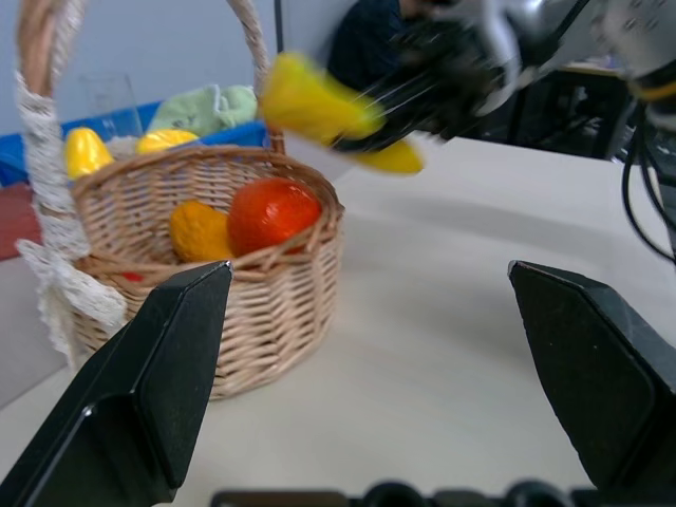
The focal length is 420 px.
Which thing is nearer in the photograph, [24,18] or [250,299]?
[24,18]

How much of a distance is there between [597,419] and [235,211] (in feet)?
0.839

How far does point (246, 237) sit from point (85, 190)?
0.127m

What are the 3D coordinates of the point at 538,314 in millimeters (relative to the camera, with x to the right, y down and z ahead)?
(43, 13, 88)

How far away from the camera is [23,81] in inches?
6.81

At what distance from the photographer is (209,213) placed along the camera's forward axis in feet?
1.142

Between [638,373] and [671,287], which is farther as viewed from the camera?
[671,287]

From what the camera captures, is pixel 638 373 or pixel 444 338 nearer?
pixel 638 373

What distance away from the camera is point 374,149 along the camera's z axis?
0.262 metres

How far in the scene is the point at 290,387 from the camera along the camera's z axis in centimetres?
27.7

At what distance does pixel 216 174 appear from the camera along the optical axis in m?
0.371

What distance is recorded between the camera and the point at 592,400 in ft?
0.231

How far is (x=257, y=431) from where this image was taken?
0.249 meters

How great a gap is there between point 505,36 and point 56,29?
0.733 feet

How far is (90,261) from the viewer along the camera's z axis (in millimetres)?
215

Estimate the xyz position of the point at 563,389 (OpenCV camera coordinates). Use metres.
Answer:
(0.043, 0.026, 0.079)

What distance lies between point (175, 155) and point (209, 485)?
9.96 inches

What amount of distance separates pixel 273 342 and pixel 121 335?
19.7cm

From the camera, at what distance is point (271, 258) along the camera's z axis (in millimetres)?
233

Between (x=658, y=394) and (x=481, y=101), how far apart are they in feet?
0.707

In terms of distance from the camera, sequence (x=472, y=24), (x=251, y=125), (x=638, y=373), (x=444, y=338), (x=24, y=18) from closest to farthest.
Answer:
(x=638, y=373) < (x=24, y=18) < (x=472, y=24) < (x=444, y=338) < (x=251, y=125)

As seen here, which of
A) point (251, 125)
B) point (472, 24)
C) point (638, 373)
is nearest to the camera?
point (638, 373)

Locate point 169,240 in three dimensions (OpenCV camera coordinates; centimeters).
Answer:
(-14.7, -1.3, 36.6)
